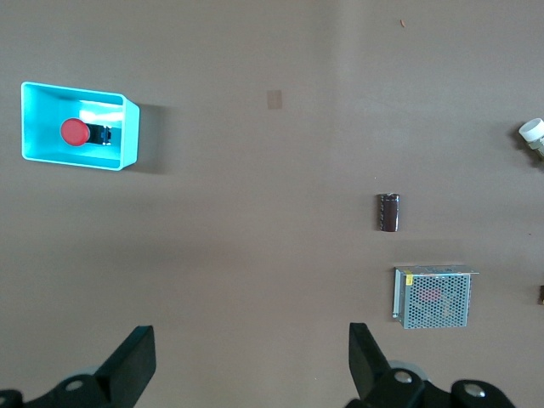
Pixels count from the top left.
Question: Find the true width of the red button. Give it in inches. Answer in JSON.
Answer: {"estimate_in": 1.5}

